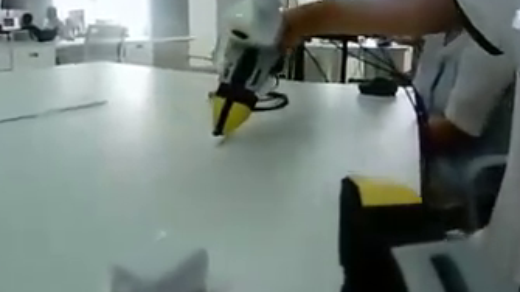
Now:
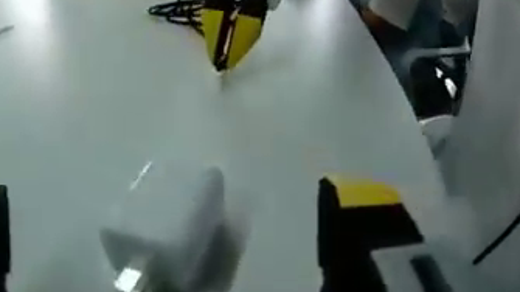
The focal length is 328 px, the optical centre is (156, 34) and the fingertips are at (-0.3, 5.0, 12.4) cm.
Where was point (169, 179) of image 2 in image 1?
[167, 246]
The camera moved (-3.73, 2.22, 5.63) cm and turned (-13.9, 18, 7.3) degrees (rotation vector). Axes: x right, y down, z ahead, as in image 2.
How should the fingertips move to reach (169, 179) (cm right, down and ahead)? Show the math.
In image 1: (167, 246)
Lens distortion: too large to triangulate
Depth by eye ≈ 11.4 cm
Right of the camera ≈ 0.5 cm
Down from the camera ≈ 5.4 cm
From the fingertips = (right, down, depth) − fingertips = (0.5, 5.4, 11.4) − (-0.3, 5.0, 12.4) = (0.8, 0.4, -1.0) cm
Would closing now pinch that exact spot? yes
